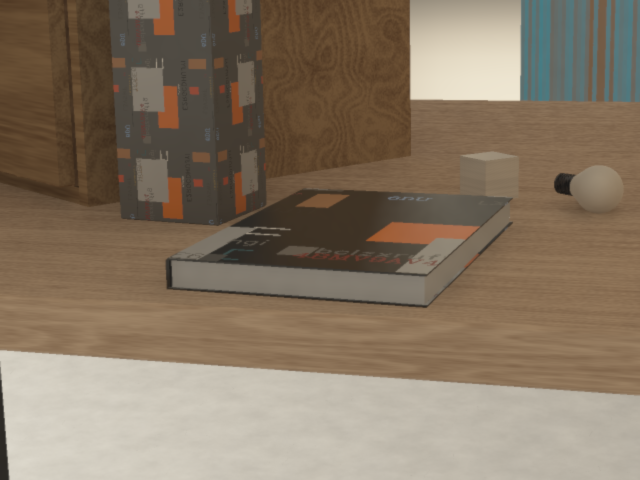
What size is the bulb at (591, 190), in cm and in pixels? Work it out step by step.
Actual size: about 3.4 cm
Edge pixels: (569, 195), (622, 184)
Size in pixels = sqrt((622 - 569)^2 + (195 - 184)^2) = 54 px
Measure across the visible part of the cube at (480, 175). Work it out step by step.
Actual size: about 3.9 cm
Edge pixels: (460, 175), (518, 175)
Size in pixels = 518 - 460 = 58 px
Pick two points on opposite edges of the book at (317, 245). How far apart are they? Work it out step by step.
Actual size: about 15.5 cm
Edge pixels: (202, 241), (482, 252)
Size in pixels = sqrt((482 - 202)^2 + (252 - 241)^2) = 280 px
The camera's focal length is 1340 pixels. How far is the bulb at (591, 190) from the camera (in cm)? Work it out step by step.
Depth = focal length * actual size / size in pixels = 1340 * 3.4 / 54 = 84.4 cm
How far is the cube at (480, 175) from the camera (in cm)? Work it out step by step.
Depth = focal length * actual size / size in pixels = 1340 * 3.9 / 58 = 90.1 cm
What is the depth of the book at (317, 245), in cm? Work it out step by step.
Depth = focal length * actual size / size in pixels = 1340 * 15.5 / 280 = 74.2 cm
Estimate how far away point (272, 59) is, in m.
0.980
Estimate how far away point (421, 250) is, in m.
0.683
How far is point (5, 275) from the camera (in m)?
0.720
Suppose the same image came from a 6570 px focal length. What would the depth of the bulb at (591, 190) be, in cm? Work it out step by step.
Depth = focal length * actual size / size in pixels = 6570 * 3.4 / 54 = 413.7 cm
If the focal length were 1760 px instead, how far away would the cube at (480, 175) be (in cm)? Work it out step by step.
Depth = focal length * actual size / size in pixels = 1760 * 3.9 / 58 = 118.3 cm
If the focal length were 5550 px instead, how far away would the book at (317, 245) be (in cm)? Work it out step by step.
Depth = focal length * actual size / size in pixels = 5550 * 15.5 / 280 = 307.2 cm
